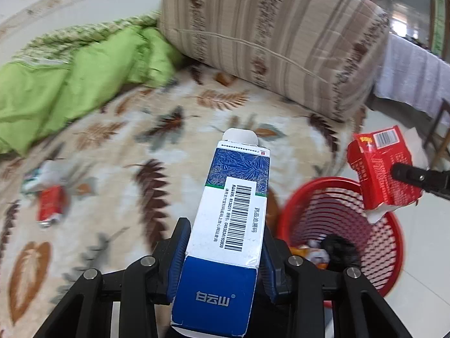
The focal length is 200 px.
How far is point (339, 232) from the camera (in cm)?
32.3
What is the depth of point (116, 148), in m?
0.386
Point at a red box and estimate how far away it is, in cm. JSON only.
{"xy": [380, 169], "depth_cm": 14.6}
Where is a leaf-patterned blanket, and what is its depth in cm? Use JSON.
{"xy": [109, 157], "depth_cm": 36.8}
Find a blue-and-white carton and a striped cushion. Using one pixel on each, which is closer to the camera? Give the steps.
Blue-and-white carton: at (233, 214), depth ≈ 9.6 cm
Striped cushion: at (271, 34), depth ≈ 40.0 cm
Comparison: 9.6 < 40.0
Closer: blue-and-white carton
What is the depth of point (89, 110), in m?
0.542
